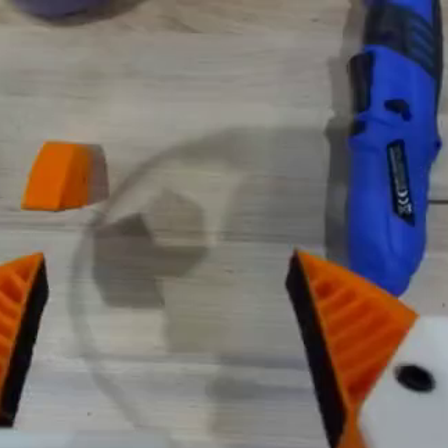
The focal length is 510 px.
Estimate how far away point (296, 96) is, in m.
0.341
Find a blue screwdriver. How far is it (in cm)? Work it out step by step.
Location: (395, 70)
Edge pixels: (350, 147), (440, 147)
Span in pixels = 440 - 350 = 90 px
Real span ≈ 5.3 cm
Distance from the camera = focal length · real span / span in pixels = 510 · 5.3 / 90 = 30.0 cm
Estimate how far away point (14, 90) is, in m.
0.346
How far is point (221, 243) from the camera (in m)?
0.352
